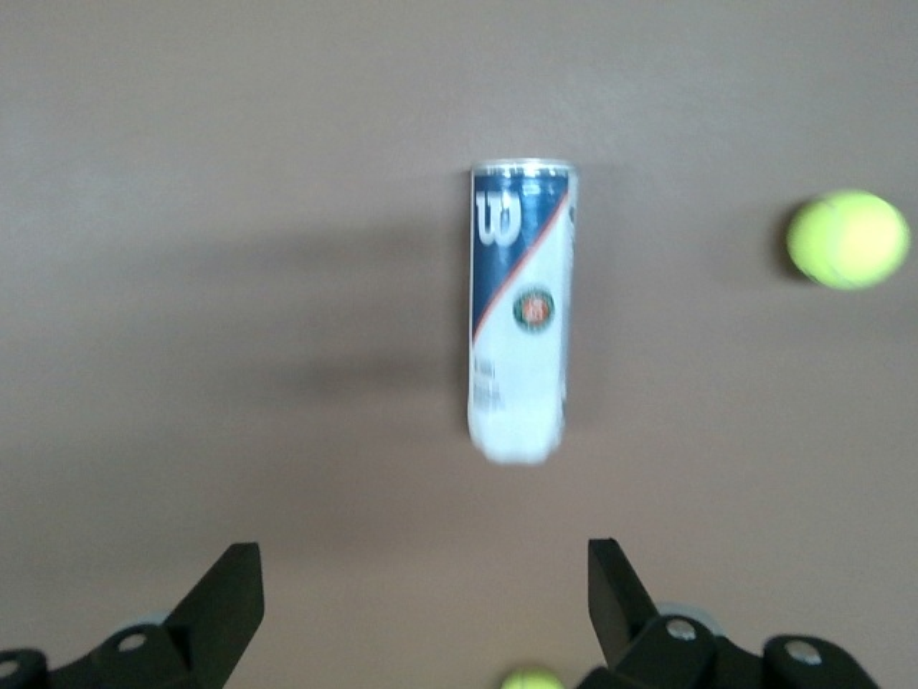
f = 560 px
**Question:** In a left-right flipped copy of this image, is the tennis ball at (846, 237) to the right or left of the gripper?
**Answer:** left

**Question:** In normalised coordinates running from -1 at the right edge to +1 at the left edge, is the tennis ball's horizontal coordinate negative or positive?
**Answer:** negative

